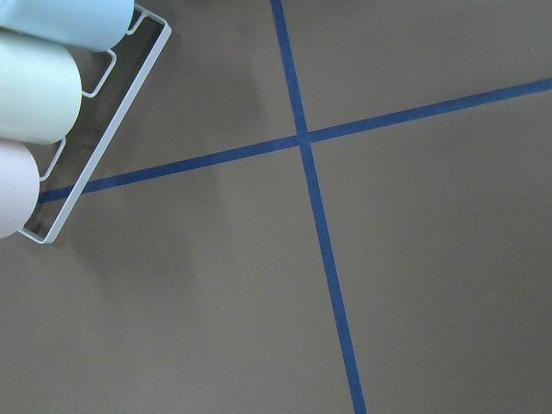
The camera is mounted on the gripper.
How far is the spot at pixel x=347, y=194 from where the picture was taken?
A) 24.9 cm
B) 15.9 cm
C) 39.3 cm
C
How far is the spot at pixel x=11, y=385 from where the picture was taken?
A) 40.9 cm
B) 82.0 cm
A
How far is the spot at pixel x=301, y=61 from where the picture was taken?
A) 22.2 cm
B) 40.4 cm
B
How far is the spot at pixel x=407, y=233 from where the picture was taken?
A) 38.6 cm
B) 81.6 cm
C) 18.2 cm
A
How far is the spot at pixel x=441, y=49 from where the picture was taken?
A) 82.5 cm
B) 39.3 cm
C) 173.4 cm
B
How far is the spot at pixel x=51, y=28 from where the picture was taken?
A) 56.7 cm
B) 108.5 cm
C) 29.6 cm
C
